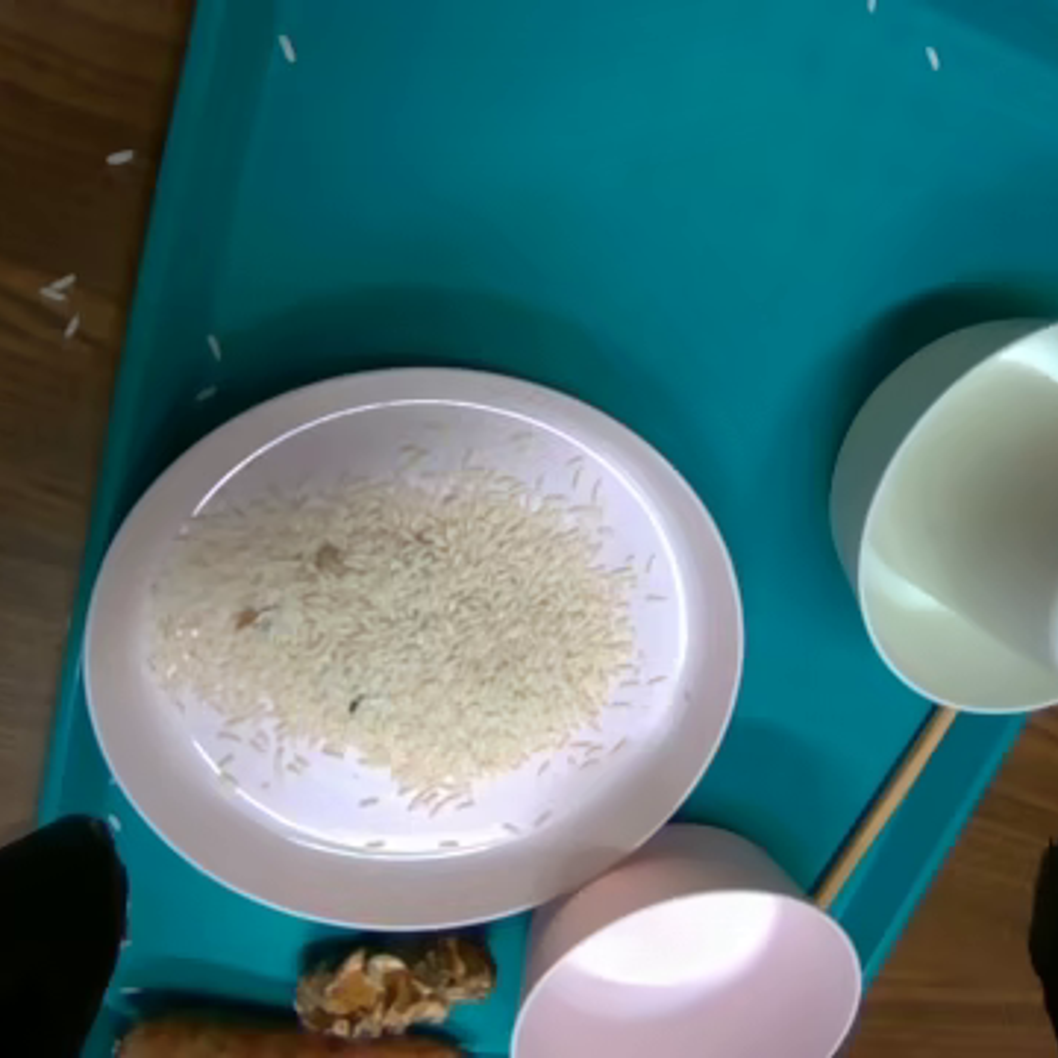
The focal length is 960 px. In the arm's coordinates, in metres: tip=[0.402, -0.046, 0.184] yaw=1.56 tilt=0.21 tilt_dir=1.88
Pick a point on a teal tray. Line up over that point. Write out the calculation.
Teal tray: pixel (674, 204)
Going straight down, the gripper lands at: (449, 409)
Gap right in the picture ~ 0.062 m
Gap up in the picture ~ 0.052 m
Picture right, in the arm's axes = (cos(yaw), sin(yaw)) = (cos(1.56), sin(1.56)) = (0.011, 1.000)
Picture up, in the arm's axes = (-sin(yaw), cos(yaw)) = (-1.000, 0.011)
Move = gap right * picture right + gap up * picture up = 0.062 * (0.011, 1.000) + 0.052 * (-1.000, 0.011) = (-0.051, 0.063) m
Goal = tip + move = (0.402, -0.046) + (-0.051, 0.063) = (0.351, 0.017) m
Distance to move = sqrt((-0.051)**2 + 0.063**2) = 0.081 m
Lined up already (within 0.02 m)? 0.081 >= 0.02, so no
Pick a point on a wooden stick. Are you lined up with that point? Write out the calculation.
Wooden stick: pixel (927, 739)
Going straight down, the gripper lands at: (449, 409)
Gap right in the picture ~ 0.166 m
Gap up in the picture ~ -0.130 m
Picture right, in the arm's axes = (cos(yaw), sin(yaw)) = (cos(1.56), sin(1.56)) = (0.011, 1.000)
Picture up, in the arm's axes = (-sin(yaw), cos(yaw)) = (-1.000, 0.011)
Move = gap right * picture right + gap up * picture up = 0.166 * (0.011, 1.000) + (-0.130) * (-1.000, 0.011) = (0.132, 0.165) m
Goal = tip + move = (0.402, -0.046) + (0.132, 0.165) = (0.534, 0.119) m
Distance to move = sqrt(0.132**2 + 0.165**2) = 0.211 m
Lined up (within 0.02 m)? 0.211 >= 0.02, so no
